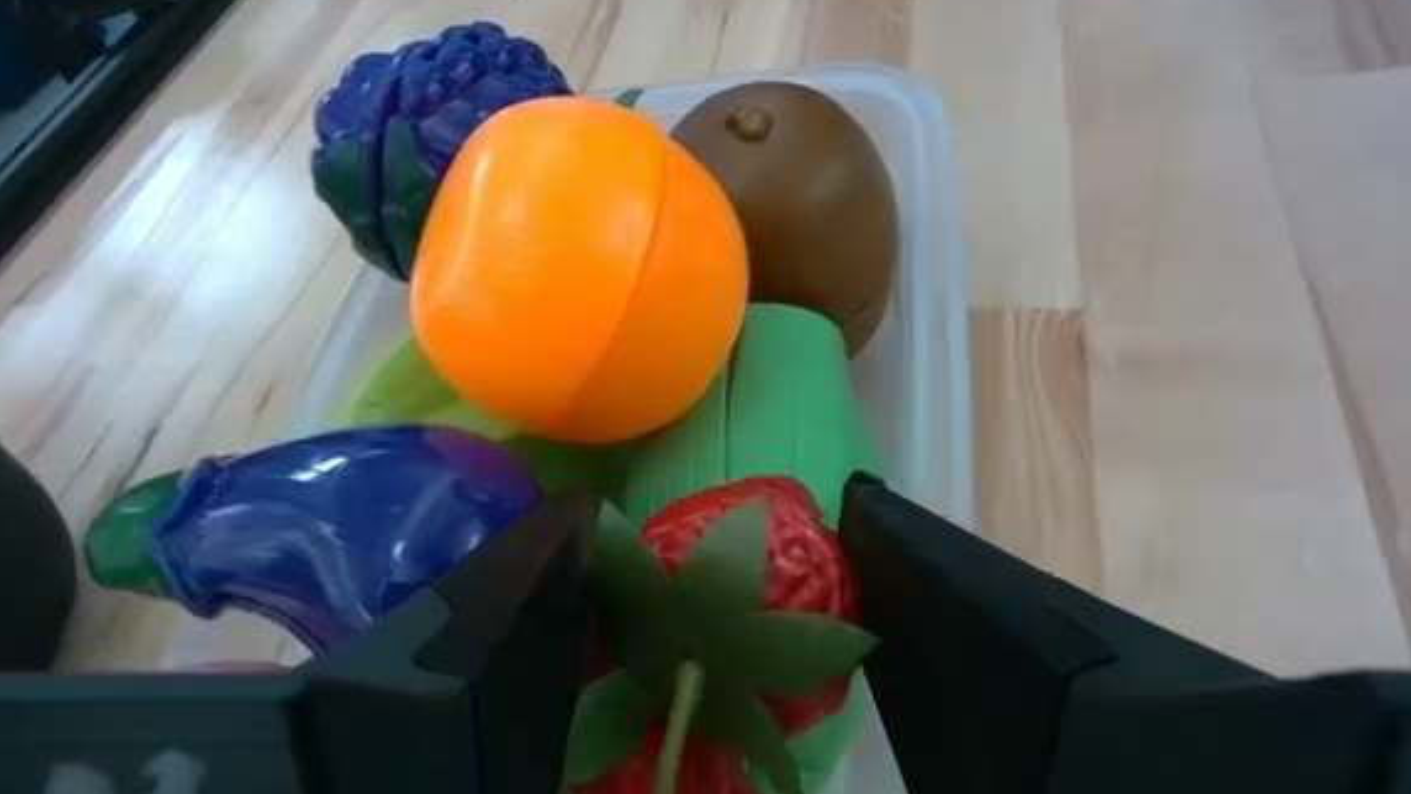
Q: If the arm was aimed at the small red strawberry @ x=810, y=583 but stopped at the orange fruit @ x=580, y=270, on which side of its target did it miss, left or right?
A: left
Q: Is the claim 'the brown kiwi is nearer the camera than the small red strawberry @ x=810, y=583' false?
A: yes
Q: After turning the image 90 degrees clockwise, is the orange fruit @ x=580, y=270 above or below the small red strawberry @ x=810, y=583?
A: above
